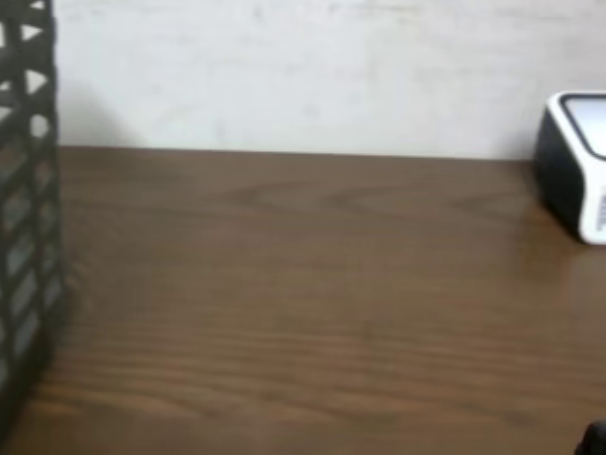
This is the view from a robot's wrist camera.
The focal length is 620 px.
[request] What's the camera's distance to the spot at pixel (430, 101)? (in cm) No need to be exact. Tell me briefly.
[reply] The distance between the lens and the spot at pixel (430, 101) is 60 cm.
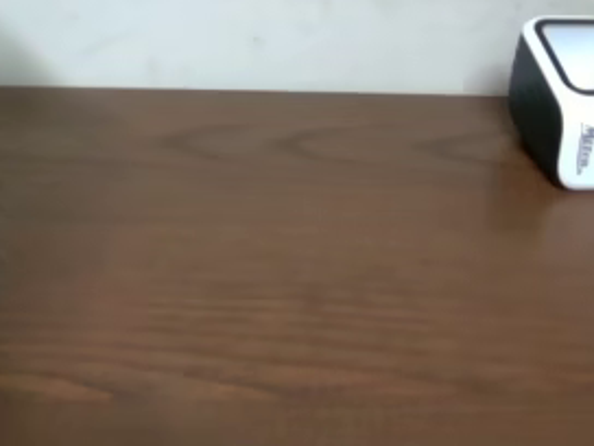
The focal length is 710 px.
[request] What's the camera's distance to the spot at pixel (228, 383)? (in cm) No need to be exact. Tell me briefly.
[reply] The distance between the lens and the spot at pixel (228, 383) is 33 cm.
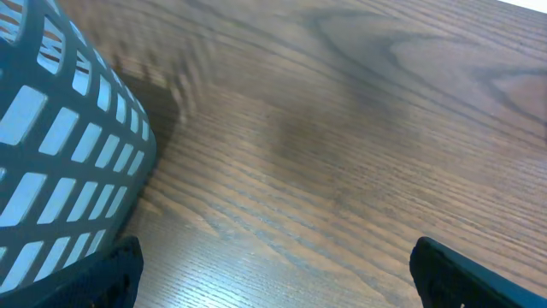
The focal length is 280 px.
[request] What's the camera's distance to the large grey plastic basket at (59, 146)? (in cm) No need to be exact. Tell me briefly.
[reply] The distance between the lens and the large grey plastic basket at (59, 146) is 14 cm.
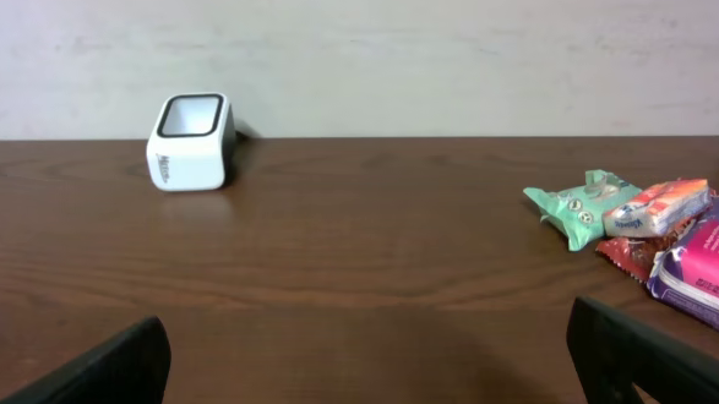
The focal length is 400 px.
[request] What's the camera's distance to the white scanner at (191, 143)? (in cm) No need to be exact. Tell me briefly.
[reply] The distance between the lens and the white scanner at (191, 143) is 44 cm.
